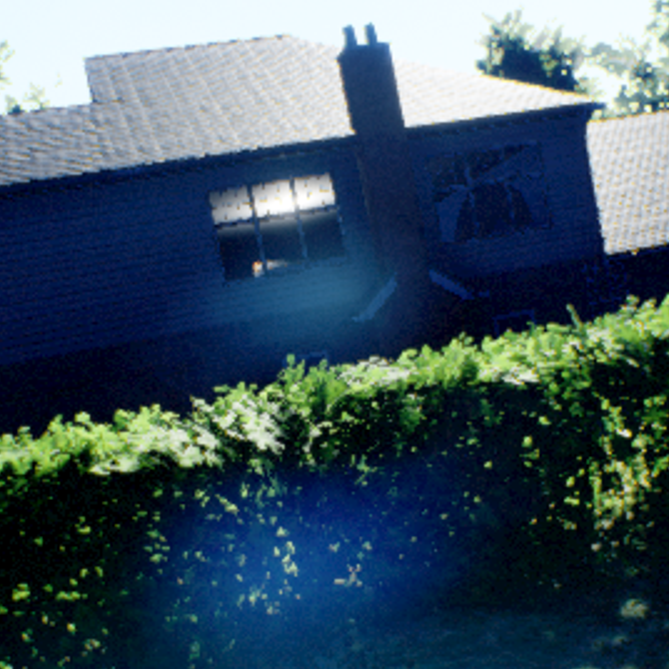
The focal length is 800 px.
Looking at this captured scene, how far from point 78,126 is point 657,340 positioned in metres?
14.1

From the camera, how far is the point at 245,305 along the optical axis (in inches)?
672

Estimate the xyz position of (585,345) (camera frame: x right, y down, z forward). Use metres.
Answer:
(2.49, 0.14, 8.12)

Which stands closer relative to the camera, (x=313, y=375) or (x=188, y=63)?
(x=313, y=375)

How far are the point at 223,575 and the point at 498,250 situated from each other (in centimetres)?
1323

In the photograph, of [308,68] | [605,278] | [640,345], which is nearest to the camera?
[640,345]

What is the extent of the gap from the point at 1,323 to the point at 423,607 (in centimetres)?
1154

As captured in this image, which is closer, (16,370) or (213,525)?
(213,525)

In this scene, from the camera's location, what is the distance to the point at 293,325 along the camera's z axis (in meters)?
17.3

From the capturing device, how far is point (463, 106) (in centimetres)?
1903

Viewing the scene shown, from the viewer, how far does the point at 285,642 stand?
6.83 m

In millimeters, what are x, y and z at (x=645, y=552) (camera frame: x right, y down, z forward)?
(3240, 2307, 8302)

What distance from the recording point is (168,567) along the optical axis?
6.95m

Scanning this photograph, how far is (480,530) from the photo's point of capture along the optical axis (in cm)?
743

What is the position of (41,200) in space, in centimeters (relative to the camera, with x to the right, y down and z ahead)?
(-593, -263, 1619)

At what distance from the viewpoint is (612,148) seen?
23830 mm

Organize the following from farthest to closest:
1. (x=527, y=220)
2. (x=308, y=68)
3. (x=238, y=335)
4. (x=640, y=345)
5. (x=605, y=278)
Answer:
(x=527, y=220), (x=308, y=68), (x=605, y=278), (x=238, y=335), (x=640, y=345)

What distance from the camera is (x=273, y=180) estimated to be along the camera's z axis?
1744 cm

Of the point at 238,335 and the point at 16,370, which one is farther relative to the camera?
the point at 238,335

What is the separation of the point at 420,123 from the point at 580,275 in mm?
5147

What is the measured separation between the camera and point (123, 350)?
53.7 feet

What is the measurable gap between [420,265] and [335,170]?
278cm

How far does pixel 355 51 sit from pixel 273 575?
43.8ft
